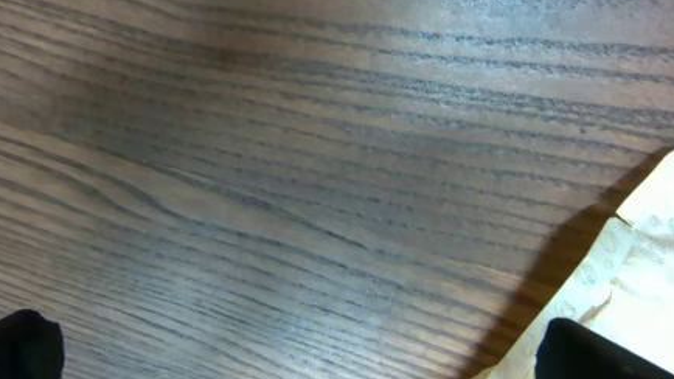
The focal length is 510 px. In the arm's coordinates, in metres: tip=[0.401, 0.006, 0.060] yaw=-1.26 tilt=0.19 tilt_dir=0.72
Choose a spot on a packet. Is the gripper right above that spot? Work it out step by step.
Packet: at (662, 288)
Spot straight below the gripper: (307, 212)
Error right in the image ≈ 0.111 m
Error up in the image ≈ -0.020 m
Image right, in the arm's axes = (cos(yaw), sin(yaw)) = (cos(-1.26), sin(-1.26)) = (0.306, -0.952)
Image up, in the arm's axes = (-sin(yaw), cos(yaw)) = (0.952, 0.306)
Move = error right × image right + error up × image up = 0.111 × (0.306, -0.952) + (-0.020) × (0.952, 0.306) = (0.015, -0.112) m
Target = tip + move = (0.401, 0.006) + (0.015, -0.112) = (0.416, -0.106) m
Length of the move = √(0.015² + (-0.112)²) = 0.113 m
Lined up (within 0.02 m)? 0.113 ≥ 0.02, so no
